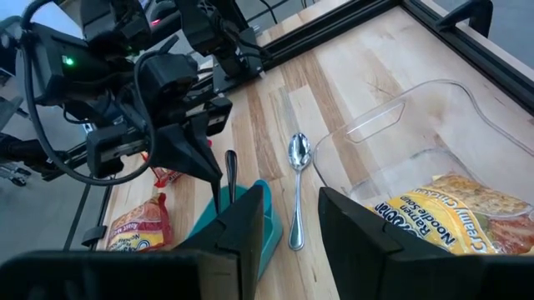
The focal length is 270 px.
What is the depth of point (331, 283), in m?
0.314
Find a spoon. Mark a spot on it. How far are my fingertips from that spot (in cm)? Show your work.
Where the fingertips would meet: pixel (293, 197), depth ≈ 10.9 cm
Spoon: pixel (299, 152), depth ≈ 42.9 cm
Ahead = object depth - fingertip depth = 42.9 - 10.9 = 32.0 cm
Right of the fingertips ≈ 4.0 cm
Down from the fingertips ≈ -1.5 cm
Straight-line distance = √(ahead² + right² + down²) = √(32.0² + 4.0² + (-1.5)²) = 32.3 cm
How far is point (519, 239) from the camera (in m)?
0.198
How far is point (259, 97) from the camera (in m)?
0.577
